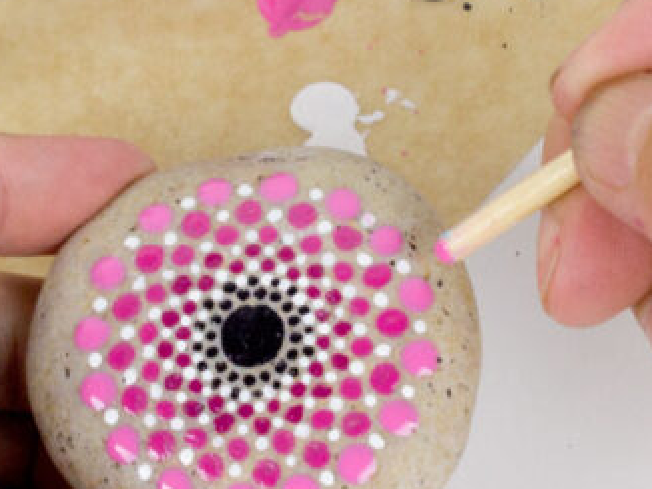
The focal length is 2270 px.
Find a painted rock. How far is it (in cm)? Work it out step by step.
Position in the image: (256, 352)
Edges: (28, 388), (475, 320)
Size in pixels = √((475 - 28)² + (388 - 320)²) = 452 px
Real size ≈ 5.8 cm
Depth = focal length × real size / size in pixels = 2270 × 5.8 / 452 = 29.1 cm
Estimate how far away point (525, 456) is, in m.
0.334
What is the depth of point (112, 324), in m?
0.292
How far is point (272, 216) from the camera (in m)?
0.297
